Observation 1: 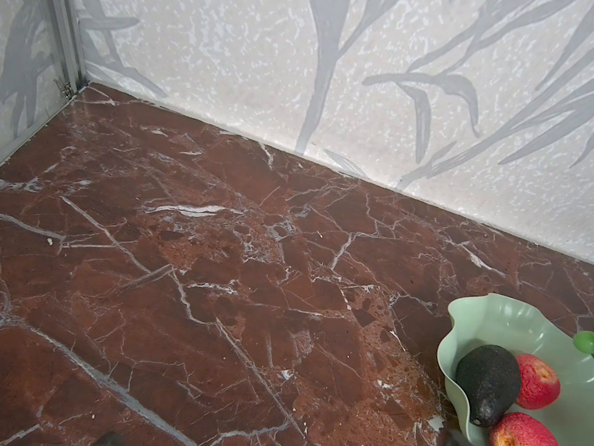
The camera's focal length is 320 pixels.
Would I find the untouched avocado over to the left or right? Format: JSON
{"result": "right"}
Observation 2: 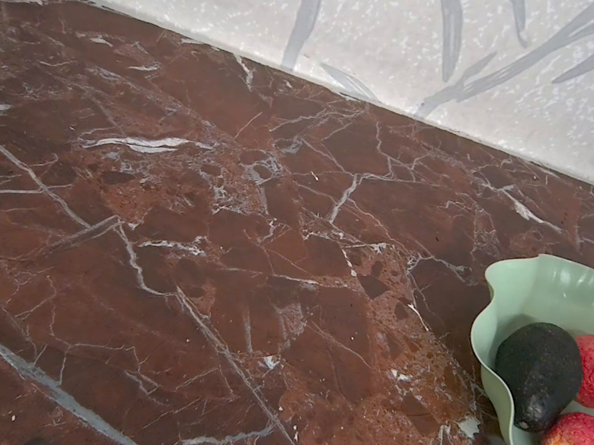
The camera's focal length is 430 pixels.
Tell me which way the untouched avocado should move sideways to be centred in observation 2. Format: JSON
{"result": "left"}
